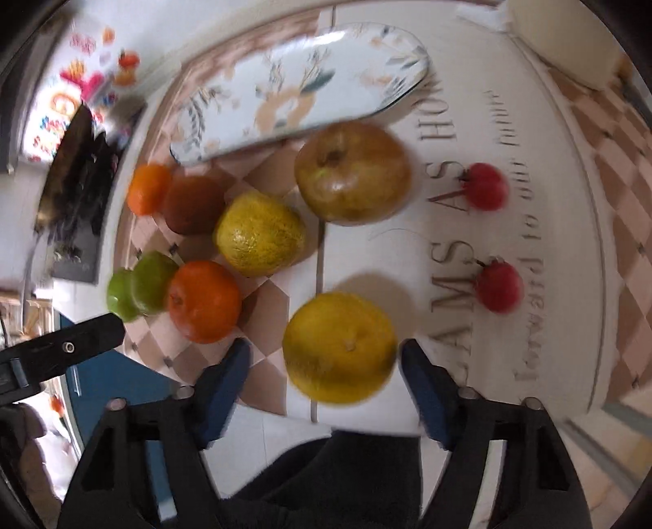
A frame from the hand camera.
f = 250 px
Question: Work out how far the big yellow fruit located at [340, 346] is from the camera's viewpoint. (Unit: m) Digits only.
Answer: 0.101

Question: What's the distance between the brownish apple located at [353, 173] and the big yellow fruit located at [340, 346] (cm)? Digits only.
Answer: 7.6

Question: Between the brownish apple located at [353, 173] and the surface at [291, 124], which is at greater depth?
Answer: surface at [291, 124]

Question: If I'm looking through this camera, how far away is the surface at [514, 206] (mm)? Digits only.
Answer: 119

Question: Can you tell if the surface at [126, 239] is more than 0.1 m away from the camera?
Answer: yes

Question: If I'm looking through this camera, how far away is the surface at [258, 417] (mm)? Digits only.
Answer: 999

